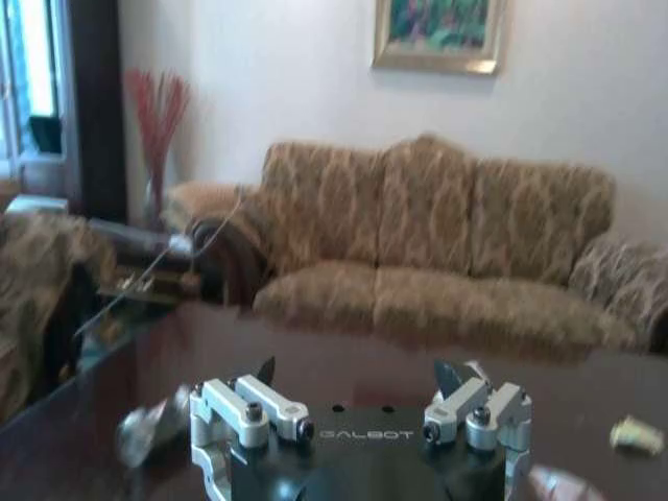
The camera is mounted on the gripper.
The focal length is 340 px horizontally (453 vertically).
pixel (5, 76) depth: 2.05 metres
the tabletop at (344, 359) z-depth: 0.83 metres
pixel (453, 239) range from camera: 1.92 metres
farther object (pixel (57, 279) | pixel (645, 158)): Pixel (645, 158)
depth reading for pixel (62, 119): 2.04 metres
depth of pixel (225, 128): 2.35 metres
